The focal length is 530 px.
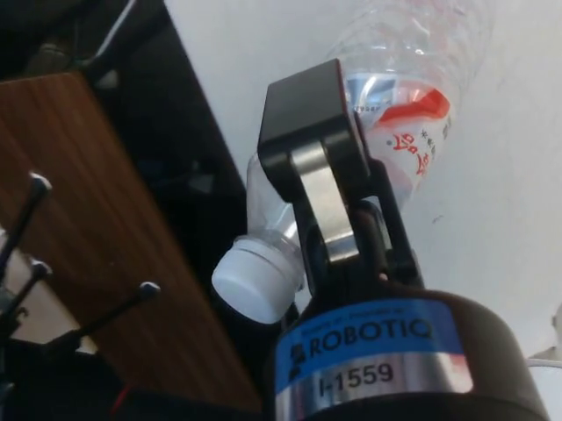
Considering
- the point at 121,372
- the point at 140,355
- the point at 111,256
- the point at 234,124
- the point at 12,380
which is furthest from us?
the point at 121,372

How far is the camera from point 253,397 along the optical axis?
1120 mm

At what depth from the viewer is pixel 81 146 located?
77.7 centimetres

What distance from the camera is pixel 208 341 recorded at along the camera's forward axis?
1029mm

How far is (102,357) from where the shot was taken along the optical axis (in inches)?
51.49

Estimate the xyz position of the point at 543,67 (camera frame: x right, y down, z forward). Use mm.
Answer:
(218, -128, 450)

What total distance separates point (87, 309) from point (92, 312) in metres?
0.013

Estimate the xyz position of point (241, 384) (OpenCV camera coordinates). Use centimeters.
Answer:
(-8.4, 33.7, 109.8)

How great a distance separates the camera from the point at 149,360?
1.172m

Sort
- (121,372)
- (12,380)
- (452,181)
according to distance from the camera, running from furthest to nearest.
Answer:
(121,372)
(12,380)
(452,181)

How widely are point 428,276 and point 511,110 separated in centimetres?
24.5

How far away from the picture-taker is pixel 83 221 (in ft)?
2.974

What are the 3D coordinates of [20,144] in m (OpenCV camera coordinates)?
(-0.401, -0.116, 0.824)

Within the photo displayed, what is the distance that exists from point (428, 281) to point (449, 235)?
0.277 ft

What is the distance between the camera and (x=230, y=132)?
0.615 metres

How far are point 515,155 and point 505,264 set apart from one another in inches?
5.80

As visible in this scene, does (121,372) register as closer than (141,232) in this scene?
No

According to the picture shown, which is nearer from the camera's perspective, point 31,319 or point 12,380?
point 12,380

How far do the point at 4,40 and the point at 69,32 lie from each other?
12.34 inches

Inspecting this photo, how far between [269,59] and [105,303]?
713 mm

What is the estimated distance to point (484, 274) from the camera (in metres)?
0.627

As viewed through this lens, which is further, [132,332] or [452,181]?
[132,332]

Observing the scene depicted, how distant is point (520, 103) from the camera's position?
478 millimetres
